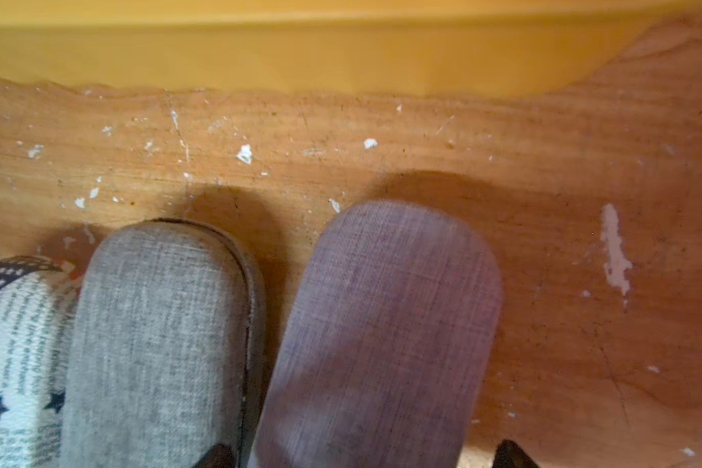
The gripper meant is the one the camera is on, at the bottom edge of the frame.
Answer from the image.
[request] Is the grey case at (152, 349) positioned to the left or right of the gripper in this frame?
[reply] Left.
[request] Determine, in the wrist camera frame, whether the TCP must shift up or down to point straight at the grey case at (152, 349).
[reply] Up.
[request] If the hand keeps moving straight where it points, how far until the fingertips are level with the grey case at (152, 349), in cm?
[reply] 2.3 centimetres.
